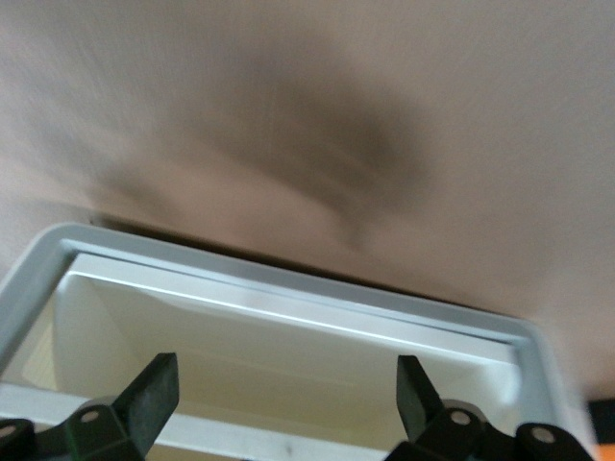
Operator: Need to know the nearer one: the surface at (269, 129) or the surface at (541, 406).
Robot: surface at (269, 129)
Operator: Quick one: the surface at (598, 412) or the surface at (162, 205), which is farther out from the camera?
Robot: surface at (598, 412)
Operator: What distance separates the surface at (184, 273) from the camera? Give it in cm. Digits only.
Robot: 20.1
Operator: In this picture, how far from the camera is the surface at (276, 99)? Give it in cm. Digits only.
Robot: 12.9
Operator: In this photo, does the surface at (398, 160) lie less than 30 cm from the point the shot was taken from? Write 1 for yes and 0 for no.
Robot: 1
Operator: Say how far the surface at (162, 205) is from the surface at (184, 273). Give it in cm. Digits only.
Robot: 3.9
